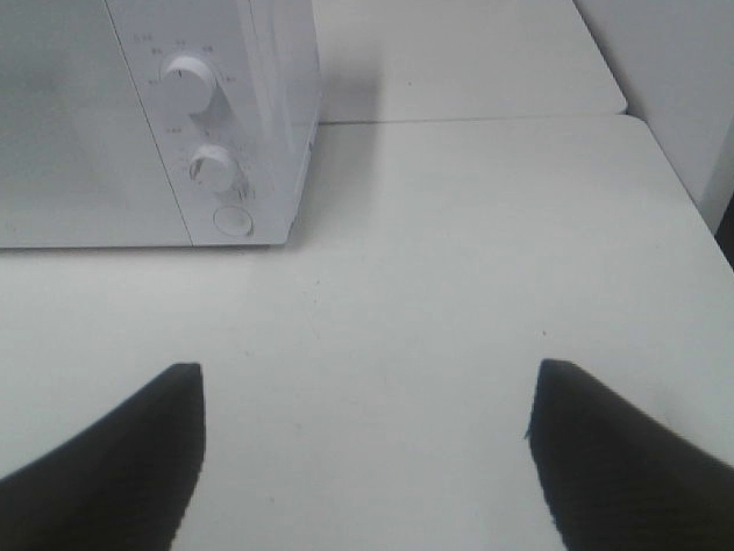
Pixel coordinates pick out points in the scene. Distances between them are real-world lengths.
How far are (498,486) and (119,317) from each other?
351 millimetres

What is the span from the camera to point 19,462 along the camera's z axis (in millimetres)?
430

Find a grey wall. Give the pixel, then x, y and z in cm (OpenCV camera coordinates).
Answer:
[682,77], at (32.9, -20.7, 60.3)

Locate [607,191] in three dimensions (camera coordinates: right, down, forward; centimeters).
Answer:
(25.2, -8.8, 60.8)

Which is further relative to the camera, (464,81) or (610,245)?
(464,81)

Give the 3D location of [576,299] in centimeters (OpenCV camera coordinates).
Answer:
(18.1, 2.0, 50.4)

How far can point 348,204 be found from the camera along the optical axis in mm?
619

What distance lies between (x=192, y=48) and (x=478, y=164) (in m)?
0.35

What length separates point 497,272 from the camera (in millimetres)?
533

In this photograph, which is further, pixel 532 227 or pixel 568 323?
pixel 532 227

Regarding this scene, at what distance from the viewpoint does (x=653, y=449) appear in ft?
0.28

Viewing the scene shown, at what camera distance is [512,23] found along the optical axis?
91.6cm

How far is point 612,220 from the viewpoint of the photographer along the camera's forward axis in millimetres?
575

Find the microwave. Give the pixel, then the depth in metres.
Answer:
(159, 112), 0.460 metres

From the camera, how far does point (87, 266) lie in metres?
0.58

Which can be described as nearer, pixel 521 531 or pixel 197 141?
pixel 521 531

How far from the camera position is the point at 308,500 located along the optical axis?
0.40 metres

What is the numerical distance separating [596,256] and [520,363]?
0.15 metres

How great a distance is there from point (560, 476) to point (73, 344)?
49.1 cm
